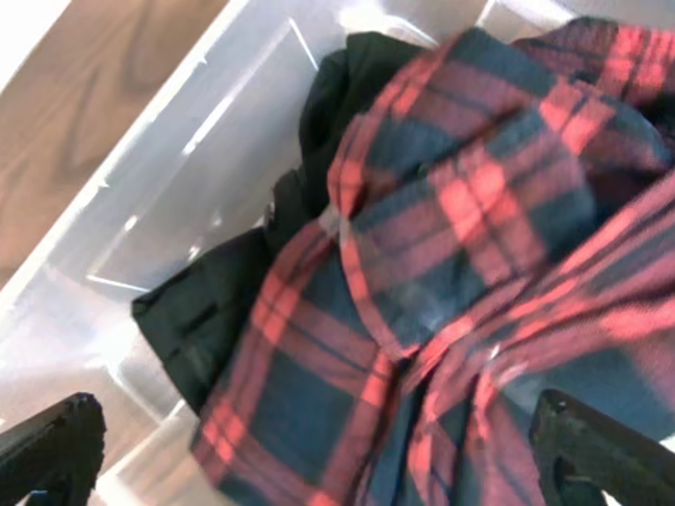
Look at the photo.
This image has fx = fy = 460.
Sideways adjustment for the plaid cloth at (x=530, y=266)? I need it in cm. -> right 9.2 centimeters
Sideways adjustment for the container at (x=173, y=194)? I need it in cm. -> left 7.8 centimeters
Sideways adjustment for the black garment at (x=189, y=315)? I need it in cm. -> left 8.1 centimeters
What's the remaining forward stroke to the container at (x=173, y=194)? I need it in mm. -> 186 millimeters
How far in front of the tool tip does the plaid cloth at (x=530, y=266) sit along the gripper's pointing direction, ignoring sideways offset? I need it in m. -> 0.095 meters
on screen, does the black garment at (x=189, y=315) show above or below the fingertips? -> above
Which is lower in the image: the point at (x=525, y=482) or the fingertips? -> the point at (x=525, y=482)
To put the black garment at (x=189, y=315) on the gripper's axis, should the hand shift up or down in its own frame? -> down
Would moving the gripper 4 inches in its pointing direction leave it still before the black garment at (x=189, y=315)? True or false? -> true
